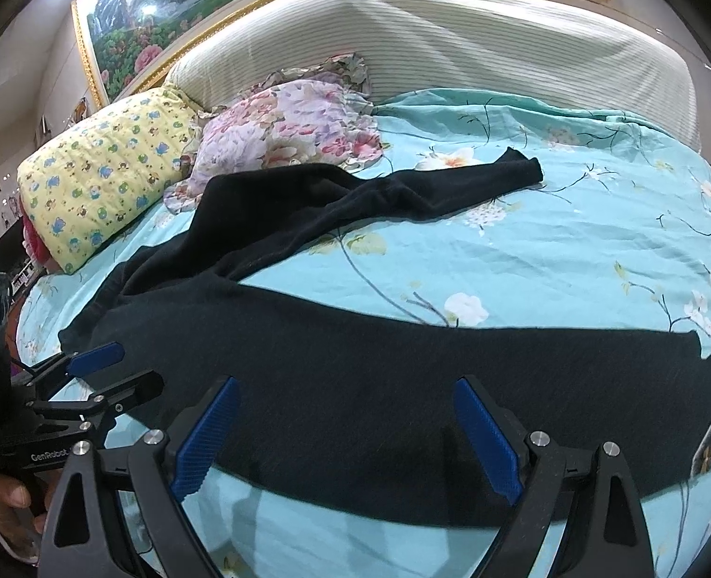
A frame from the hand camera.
Question: Looking at this photo, what's the depth of the spot at pixel (566, 301)?
Answer: 16.6 cm.

Question: Looking at this photo, what's the depth of the spot at pixel (583, 229)?
Answer: 20.9 cm.

Question: Looking at this photo, what's the depth of the spot at pixel (286, 113)?
Answer: 46.0 cm.

Question: Looking at this photo, what's the depth of the spot at pixel (103, 319)?
Answer: 29.1 cm.

